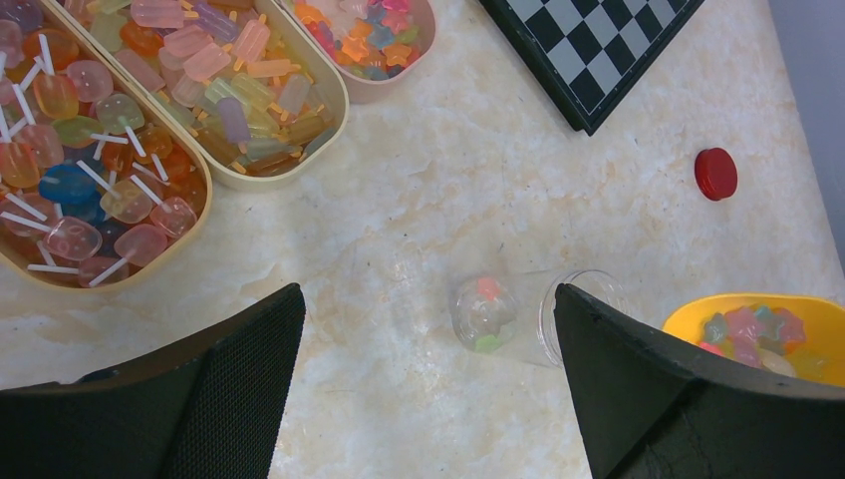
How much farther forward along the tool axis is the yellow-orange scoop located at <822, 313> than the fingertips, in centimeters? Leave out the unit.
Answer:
4.4
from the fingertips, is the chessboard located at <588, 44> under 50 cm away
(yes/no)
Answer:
Yes.
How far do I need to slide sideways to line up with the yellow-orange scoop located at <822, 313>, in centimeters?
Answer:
22.6 right
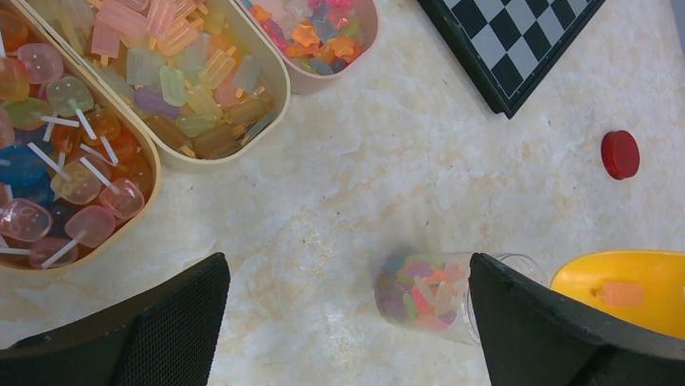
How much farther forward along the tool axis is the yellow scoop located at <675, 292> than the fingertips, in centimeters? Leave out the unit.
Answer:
4.2
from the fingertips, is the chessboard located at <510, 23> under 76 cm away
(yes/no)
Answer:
Yes.
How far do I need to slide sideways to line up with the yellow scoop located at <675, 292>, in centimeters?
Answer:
20.0 right
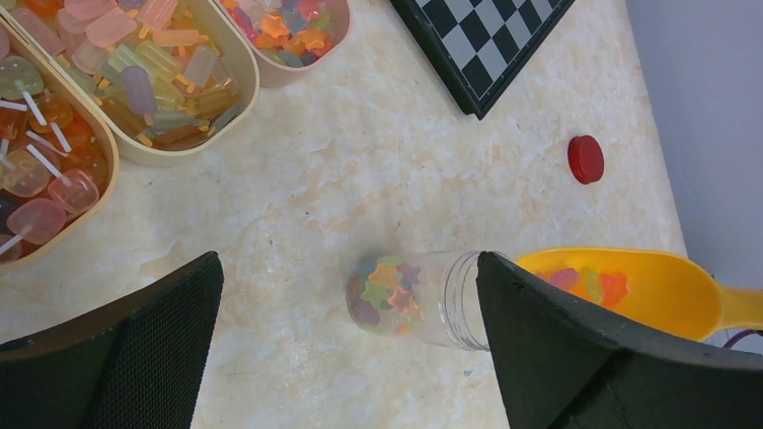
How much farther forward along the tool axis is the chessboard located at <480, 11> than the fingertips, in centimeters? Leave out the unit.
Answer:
37.6
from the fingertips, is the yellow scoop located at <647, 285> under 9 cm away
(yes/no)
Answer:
No.
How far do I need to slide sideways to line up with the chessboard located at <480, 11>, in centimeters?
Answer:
13.9 right
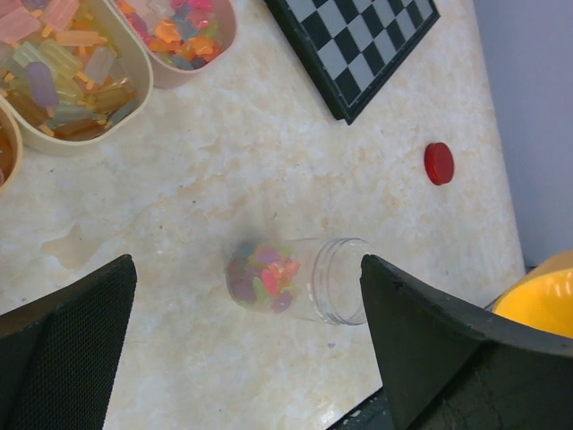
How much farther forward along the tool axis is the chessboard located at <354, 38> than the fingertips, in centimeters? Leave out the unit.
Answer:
37.7
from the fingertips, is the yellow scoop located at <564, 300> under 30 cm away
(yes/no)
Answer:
Yes.
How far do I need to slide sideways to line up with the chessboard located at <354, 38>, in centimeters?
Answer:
12.6 right
